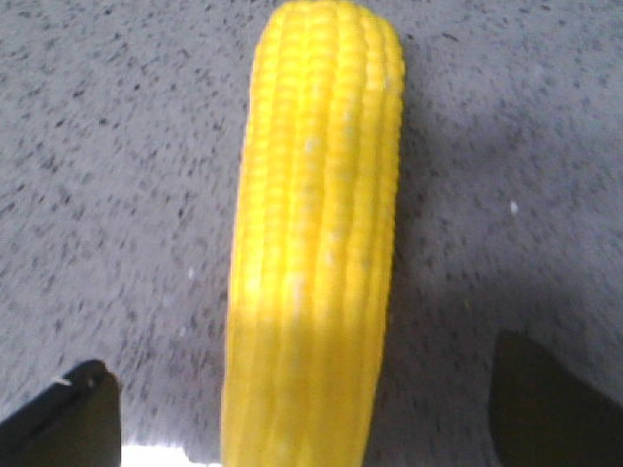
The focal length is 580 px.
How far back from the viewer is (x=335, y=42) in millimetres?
167

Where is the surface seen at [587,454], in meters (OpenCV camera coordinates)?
(0.039, 0.031, 0.085)

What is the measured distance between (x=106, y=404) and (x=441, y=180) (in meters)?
0.143

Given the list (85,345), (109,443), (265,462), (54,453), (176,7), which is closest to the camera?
(54,453)

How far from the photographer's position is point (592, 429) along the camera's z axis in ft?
0.275

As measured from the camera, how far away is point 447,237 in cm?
20.8

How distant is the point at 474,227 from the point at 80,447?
0.152 metres

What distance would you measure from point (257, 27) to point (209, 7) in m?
0.020

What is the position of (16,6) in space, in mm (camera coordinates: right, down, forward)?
(-111, -85, 220)

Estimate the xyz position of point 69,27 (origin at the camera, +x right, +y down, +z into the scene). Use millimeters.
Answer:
(-90, -77, 219)

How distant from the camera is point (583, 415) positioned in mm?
87

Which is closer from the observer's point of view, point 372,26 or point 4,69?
point 372,26

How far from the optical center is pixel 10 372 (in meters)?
0.196

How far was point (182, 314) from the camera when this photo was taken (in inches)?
7.90

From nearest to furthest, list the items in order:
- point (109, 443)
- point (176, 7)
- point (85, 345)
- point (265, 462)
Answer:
point (109, 443), point (265, 462), point (85, 345), point (176, 7)

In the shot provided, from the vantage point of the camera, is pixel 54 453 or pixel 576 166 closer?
pixel 54 453

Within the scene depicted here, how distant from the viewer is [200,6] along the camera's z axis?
22.1cm

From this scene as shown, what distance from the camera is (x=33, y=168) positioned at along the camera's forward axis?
0.684 ft

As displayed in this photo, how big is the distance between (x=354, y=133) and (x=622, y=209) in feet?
0.361

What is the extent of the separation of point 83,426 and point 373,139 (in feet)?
0.349

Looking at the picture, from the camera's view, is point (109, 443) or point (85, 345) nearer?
point (109, 443)

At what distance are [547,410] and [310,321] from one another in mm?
72

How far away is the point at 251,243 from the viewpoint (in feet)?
0.540
